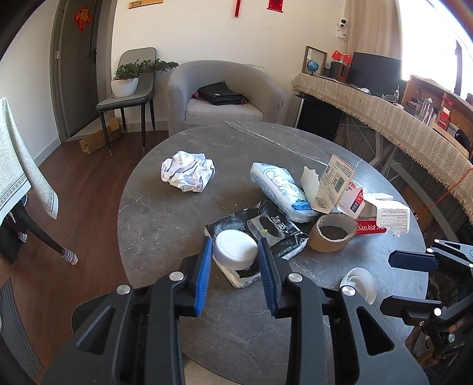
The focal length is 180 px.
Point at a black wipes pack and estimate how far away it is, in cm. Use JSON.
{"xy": [275, 234], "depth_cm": 14.0}
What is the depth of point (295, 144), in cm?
34.3
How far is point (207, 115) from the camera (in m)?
0.97
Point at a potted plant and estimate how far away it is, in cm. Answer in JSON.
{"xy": [127, 86], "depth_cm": 95.7}
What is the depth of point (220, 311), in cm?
11.0
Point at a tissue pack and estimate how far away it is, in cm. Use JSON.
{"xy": [278, 189], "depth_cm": 16.3}
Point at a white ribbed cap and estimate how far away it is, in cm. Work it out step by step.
Pixel: (235, 252)
Endpoints: (215, 240), (254, 259)
Span in the image = sqrt((254 - 215)^2 + (259 - 240)^2) = 43 px
True span ≈ 2.9 cm
Depth = focal length * true span / span in the image = 180 * 2.9 / 43 = 12.1 cm
